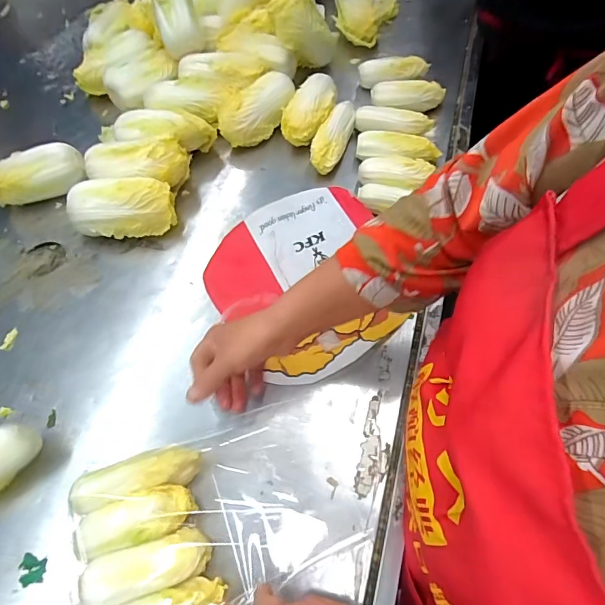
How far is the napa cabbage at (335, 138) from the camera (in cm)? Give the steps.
Edge pixels: (351, 102), (316, 171)
Real span ≈ 11.9 cm
Apparent span = √((351 - 316)² + (171 - 102)²) = 77 px
Focal length ≈ 420 px
Depth = focal length · real span / apparent span = 420 · 11.9 / 77 = 64.9 cm
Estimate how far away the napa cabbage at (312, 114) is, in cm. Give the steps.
Edge pixels: (329, 75), (286, 140)
Real span ≈ 12.4 cm
Apparent span = √((329 - 286)² + (140 - 75)²) = 78 px
Depth = focal length · real span / apparent span = 420 · 12.4 / 78 = 66.8 cm
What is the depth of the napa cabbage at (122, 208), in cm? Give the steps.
Edge pixels: (66, 210), (174, 206)
Real span ≈ 15.2 cm
Apparent span = √((174 - 66)² + (210 - 206)²) = 108 px
Depth = focal length · real span / apparent span = 420 · 15.2 / 108 = 59.1 cm
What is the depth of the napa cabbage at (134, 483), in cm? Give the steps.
Edge pixels: (68, 496), (201, 458)
Real span ≈ 14.3 cm
Apparent span = √((201 - 68)² + (496 - 458)²) = 138 px
Depth = focal length · real span / apparent span = 420 · 14.3 / 138 = 43.5 cm
